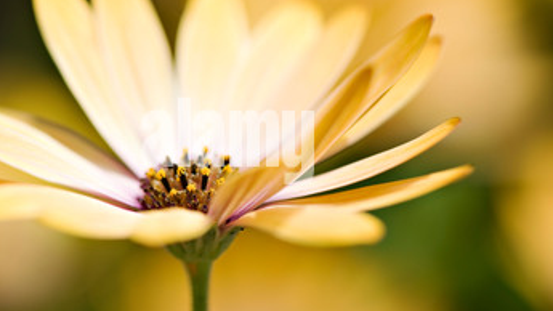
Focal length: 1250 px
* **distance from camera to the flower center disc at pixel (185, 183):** 13.9 cm
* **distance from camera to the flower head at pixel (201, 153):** 14.7 cm
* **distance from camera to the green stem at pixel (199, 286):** 11.6 cm
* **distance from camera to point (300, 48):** 14.4 cm
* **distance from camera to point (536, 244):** 17.2 cm
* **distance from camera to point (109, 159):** 13.6 cm
